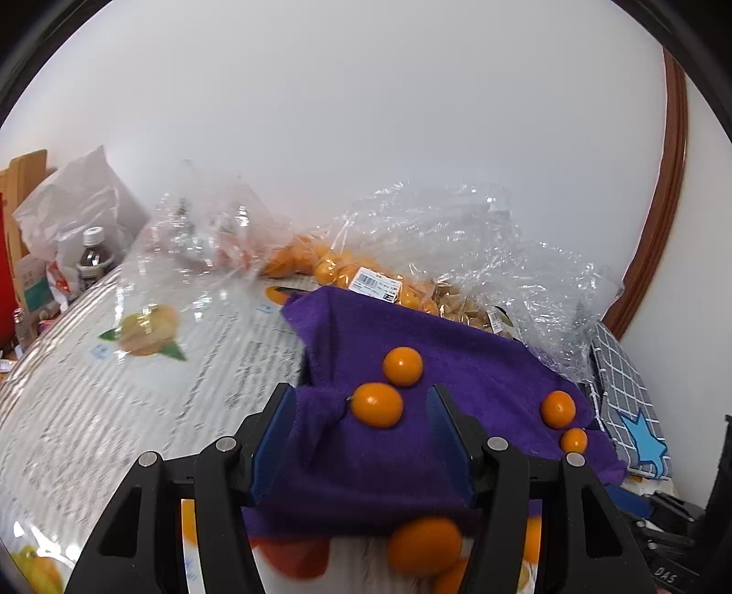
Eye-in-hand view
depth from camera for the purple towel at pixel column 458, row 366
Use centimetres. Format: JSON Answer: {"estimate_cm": 29.2}
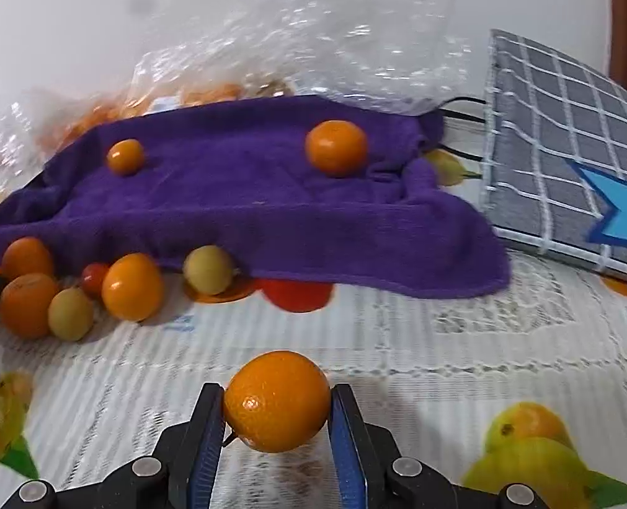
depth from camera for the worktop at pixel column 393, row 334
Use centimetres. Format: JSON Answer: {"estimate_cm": 16.5}
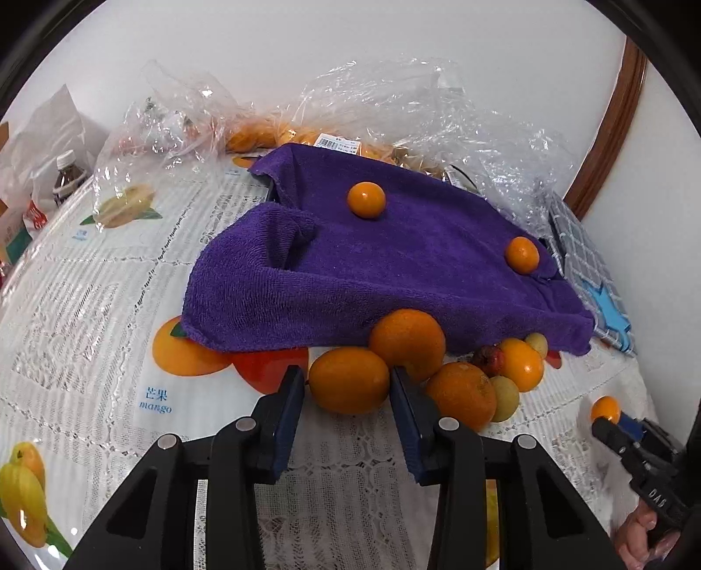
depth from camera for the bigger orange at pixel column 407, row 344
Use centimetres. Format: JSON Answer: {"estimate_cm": 12.3}
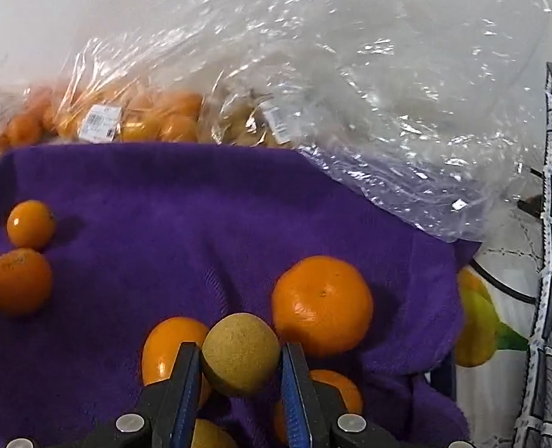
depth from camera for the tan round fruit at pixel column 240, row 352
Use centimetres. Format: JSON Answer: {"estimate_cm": 10.7}
